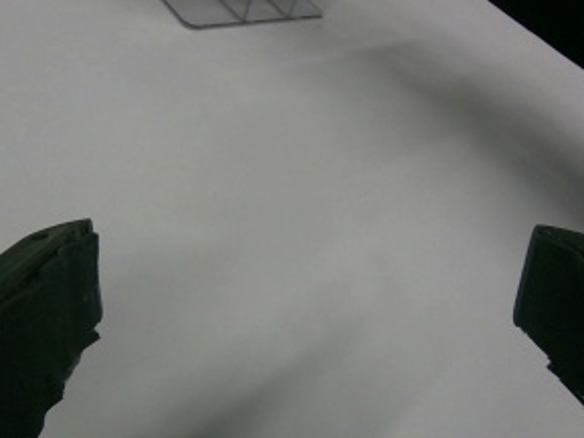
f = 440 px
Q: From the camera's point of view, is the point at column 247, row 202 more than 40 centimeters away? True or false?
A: false
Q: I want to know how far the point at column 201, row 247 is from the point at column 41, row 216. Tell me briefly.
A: Approximately 6.1 centimeters.
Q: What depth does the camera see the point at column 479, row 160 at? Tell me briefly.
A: Roughly 29.6 centimeters from the viewpoint.
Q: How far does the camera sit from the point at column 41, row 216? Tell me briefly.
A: Close to 16.0 centimeters.
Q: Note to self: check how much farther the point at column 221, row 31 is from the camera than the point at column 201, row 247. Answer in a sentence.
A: Depth difference is 10.4 centimeters.
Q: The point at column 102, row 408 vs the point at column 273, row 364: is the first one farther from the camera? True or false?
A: false
